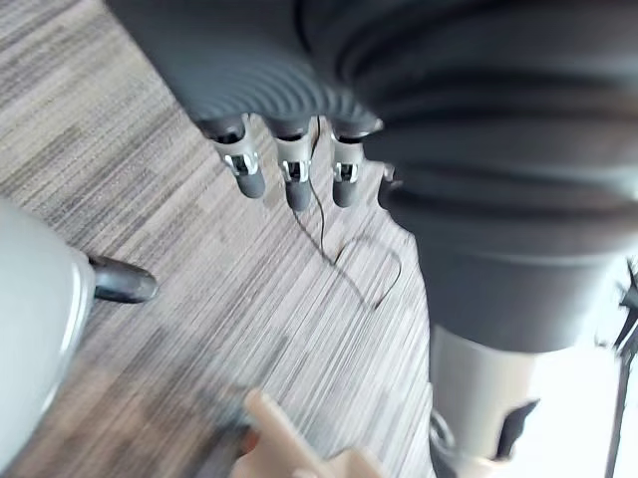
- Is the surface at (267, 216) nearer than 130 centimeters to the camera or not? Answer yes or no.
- Yes
